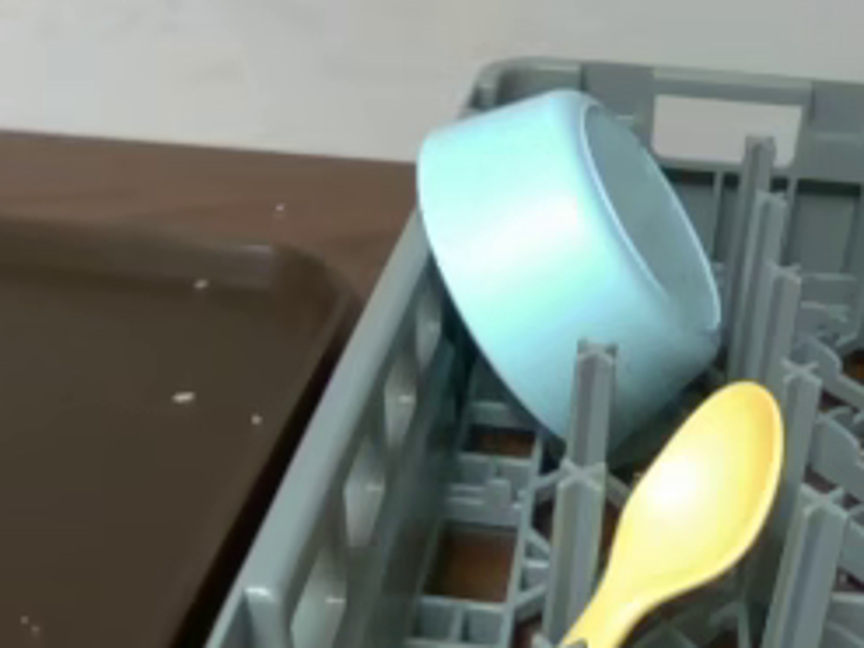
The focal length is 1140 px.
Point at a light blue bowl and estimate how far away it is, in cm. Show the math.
Location: (568, 253)
Endpoints: (492, 114), (653, 413)
Span in pixels = √((653 - 492)² + (413 - 114)²) = 340 px
Physical span ≈ 10.3 cm
Distance from the camera = focal length × physical span / span in pixels = 1140 × 10.3 / 340 = 34.5 cm
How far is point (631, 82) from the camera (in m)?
0.472
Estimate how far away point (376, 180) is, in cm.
60.0
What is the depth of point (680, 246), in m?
0.367
